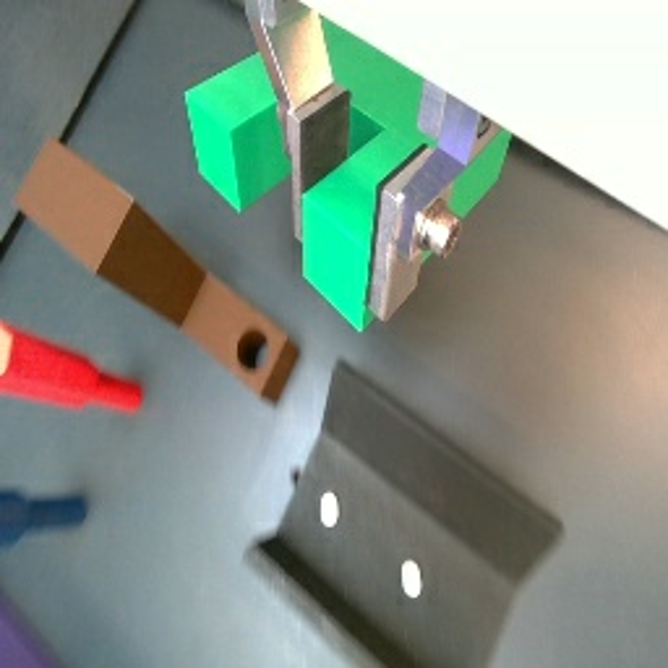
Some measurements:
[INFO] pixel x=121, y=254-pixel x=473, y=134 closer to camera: Pixel x=473, y=134.
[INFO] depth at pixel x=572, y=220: 0.244 m.
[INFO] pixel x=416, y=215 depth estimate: 0.107 m.
